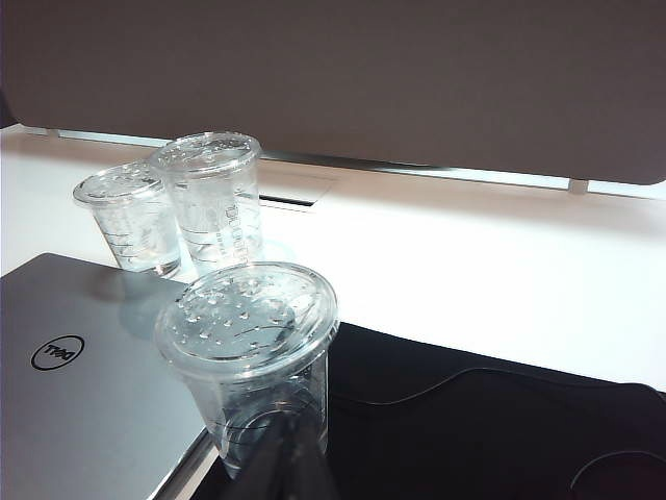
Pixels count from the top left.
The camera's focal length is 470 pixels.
Answer this for the image: the surface at 299,369 closer to the camera than the surface at 564,21? Reply YES or NO. -> YES
Is the surface at 608,441 less than 0.4 m from the camera? Reply YES or NO. -> YES
The surface at 257,354 is how far from the camera, in m? No need to be exact. -> about 0.22 m
Which of the surface at 142,170 and the surface at 527,394 is the camera farther from? -> the surface at 142,170
